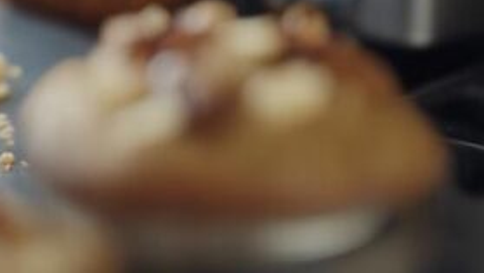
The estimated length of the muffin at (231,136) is 6.7 cm.
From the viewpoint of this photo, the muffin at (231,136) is 49.4 cm away.
